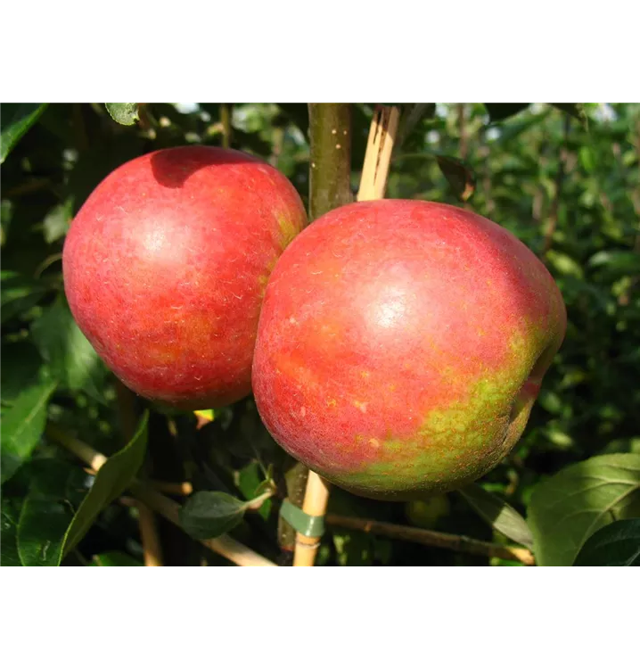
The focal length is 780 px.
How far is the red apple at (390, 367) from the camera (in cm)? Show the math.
Endpoints: (255, 339), (563, 339)
True span ≈ 7.7 cm
Apparent span = 563 - 255 = 308 px
Distance from the camera = focal length × true span / apparent span = 780 × 7.7 / 308 = 19.5 cm
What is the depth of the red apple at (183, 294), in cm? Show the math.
Endpoints: (186, 146), (188, 409)
True span ≈ 7.3 cm
Apparent span = √((188 - 186)² + (409 - 146)²) = 263 px
Distance from the camera = focal length × true span / apparent span = 780 × 7.3 / 263 = 21.7 cm
